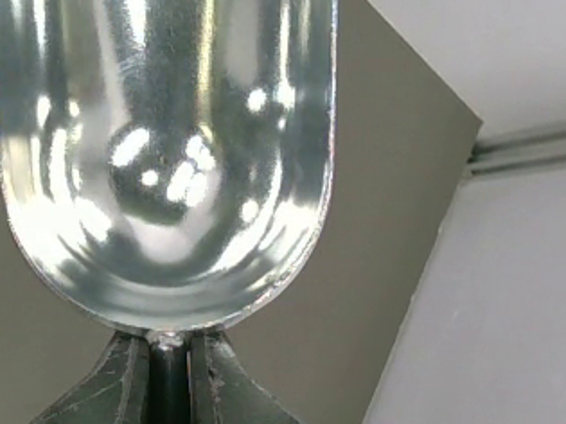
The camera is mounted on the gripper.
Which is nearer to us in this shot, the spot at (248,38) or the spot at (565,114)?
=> The spot at (248,38).
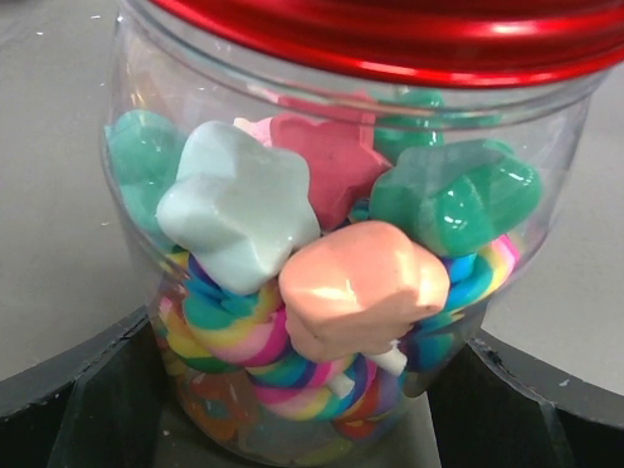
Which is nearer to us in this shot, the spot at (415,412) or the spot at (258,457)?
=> The spot at (258,457).
